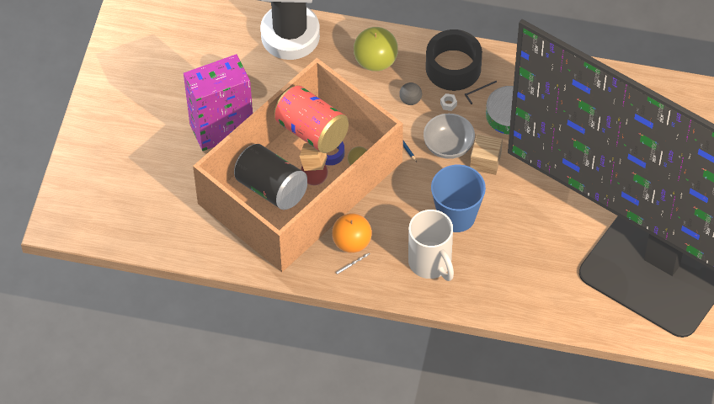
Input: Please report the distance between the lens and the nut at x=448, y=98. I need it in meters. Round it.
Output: About 4.0 metres.
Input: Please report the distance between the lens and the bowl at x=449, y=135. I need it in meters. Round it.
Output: About 4.0 metres.
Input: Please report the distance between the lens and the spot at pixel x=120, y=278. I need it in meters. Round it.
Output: About 4.7 metres.
